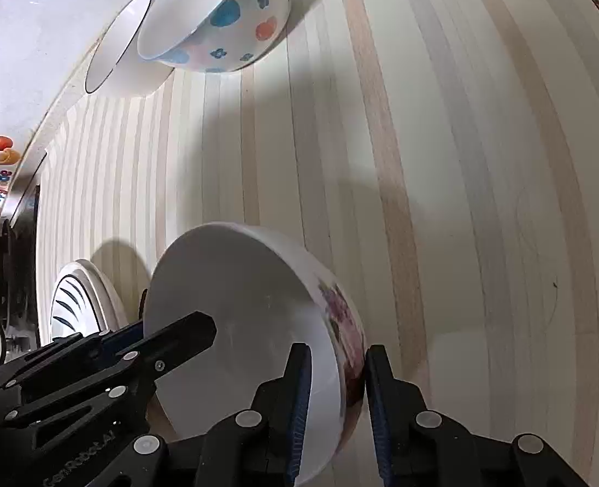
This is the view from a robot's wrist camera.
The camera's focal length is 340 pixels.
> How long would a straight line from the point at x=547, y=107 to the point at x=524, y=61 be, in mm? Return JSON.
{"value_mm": 28}
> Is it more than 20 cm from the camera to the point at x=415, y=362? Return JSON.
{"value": false}
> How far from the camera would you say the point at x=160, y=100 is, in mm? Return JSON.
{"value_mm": 271}
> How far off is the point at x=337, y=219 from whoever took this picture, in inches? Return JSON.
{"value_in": 6.5}
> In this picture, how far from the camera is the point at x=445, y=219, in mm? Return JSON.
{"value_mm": 138}
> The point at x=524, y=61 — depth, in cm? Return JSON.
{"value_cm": 11.9}
